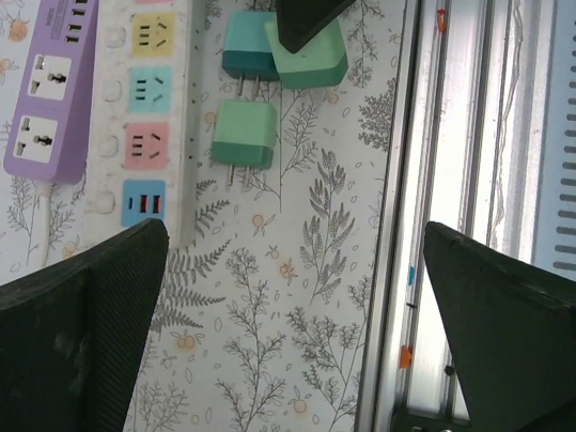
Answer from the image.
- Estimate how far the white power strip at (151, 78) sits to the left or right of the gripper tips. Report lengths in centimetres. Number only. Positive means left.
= 10.6
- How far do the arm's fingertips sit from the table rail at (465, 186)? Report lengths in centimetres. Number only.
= 18.8
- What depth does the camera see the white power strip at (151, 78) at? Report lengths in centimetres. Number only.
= 30.8
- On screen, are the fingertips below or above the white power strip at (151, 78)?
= below
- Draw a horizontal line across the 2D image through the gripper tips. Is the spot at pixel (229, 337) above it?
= no
